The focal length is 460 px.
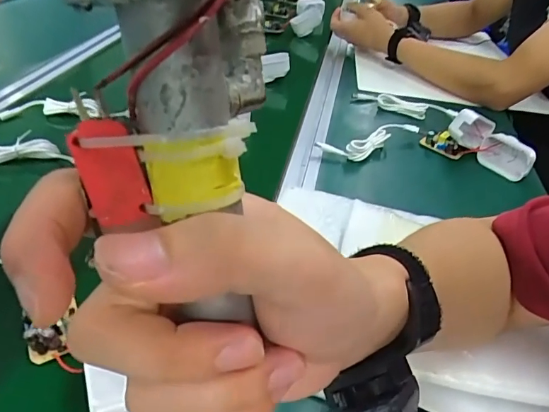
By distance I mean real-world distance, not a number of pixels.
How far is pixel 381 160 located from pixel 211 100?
53.4 centimetres

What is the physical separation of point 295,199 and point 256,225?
391 mm

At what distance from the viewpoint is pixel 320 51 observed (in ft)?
3.57

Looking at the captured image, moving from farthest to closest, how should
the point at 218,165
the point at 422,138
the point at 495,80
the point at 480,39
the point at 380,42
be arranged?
1. the point at 480,39
2. the point at 380,42
3. the point at 495,80
4. the point at 422,138
5. the point at 218,165

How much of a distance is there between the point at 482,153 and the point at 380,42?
489 mm

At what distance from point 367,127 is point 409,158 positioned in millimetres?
86

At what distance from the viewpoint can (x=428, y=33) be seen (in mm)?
1031

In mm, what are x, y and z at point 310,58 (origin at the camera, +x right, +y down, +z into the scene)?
(87, -351, 1083)

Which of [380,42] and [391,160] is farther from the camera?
[380,42]

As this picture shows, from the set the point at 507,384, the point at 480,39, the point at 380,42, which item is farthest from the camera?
the point at 480,39

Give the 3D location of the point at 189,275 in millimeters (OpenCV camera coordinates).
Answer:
(-20, 17, 111)

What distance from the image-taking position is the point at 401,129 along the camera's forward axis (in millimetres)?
656

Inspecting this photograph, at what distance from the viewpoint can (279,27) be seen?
1064mm

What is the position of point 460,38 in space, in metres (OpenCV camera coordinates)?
(0.473, -0.425, 1.134)

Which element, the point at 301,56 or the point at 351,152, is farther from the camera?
the point at 301,56

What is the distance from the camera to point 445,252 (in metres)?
0.34

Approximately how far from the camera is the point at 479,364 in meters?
0.33

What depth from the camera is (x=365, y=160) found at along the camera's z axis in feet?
1.99

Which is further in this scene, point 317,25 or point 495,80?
point 317,25

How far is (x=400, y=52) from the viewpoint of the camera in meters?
0.88

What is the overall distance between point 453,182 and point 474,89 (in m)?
0.26

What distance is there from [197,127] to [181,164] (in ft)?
0.04

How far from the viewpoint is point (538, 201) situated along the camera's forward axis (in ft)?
1.10
